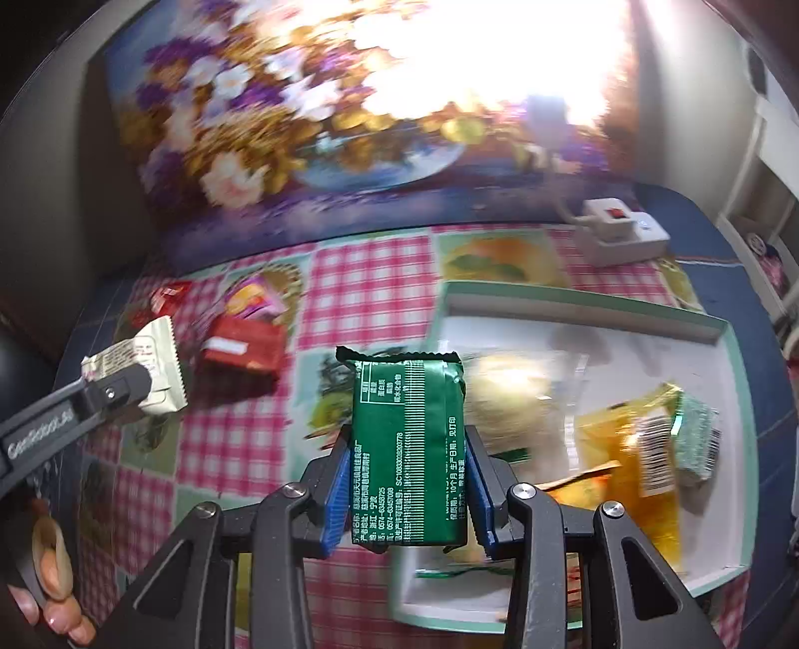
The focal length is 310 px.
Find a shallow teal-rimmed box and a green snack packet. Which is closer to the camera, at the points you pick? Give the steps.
Shallow teal-rimmed box: pixel (655, 343), depth ≈ 20.2 cm
Green snack packet: pixel (409, 445), depth ≈ 9.9 cm
Compare the depths: 9.9 < 20.2
Closer to the camera: green snack packet
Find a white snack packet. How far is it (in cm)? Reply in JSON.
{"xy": [151, 348], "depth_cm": 13.4}
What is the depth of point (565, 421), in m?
0.190
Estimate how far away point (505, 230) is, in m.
0.288
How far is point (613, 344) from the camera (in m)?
0.210
